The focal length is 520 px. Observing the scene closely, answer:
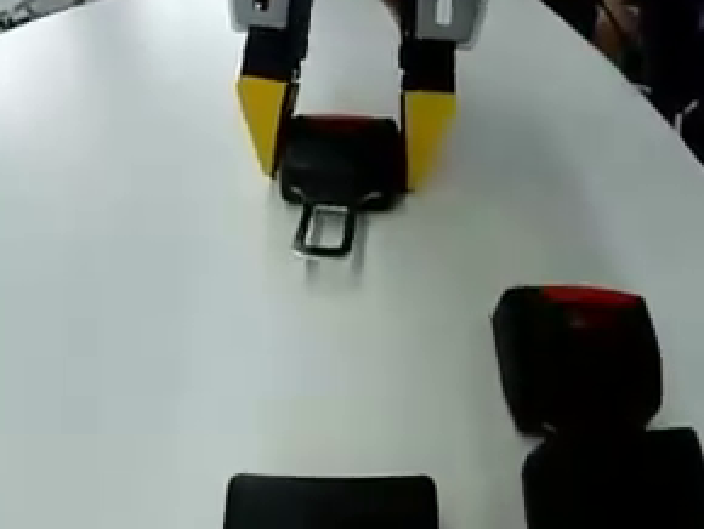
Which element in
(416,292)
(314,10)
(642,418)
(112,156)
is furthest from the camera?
(314,10)

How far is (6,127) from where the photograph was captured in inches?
12.86

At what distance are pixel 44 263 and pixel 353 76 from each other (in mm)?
225

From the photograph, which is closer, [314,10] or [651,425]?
[651,425]

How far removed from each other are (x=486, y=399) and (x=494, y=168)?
135 mm

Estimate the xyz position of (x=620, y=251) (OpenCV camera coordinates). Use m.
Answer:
(0.124, -0.012, 0.219)

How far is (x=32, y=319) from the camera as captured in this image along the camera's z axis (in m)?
0.19

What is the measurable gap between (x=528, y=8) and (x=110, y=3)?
1.634ft

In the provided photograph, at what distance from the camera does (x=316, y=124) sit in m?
0.23

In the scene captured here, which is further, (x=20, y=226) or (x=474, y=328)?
(x=20, y=226)

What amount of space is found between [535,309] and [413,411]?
0.166ft

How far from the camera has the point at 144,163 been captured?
0.26 metres

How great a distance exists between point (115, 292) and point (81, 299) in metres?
0.02

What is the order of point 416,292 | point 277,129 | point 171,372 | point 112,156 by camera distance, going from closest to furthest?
point 171,372
point 416,292
point 277,129
point 112,156

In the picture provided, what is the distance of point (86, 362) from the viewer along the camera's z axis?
0.17 metres

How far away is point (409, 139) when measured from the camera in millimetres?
221

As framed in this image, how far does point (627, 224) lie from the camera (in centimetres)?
23.3

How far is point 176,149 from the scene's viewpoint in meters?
0.27

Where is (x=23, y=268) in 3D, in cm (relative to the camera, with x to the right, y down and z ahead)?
(-15.2, -0.7, 20.8)

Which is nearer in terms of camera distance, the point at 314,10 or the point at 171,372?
the point at 171,372

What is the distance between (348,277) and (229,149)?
114mm

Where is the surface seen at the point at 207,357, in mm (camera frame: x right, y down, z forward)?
(-50, 31, 172)

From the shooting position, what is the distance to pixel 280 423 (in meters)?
0.15
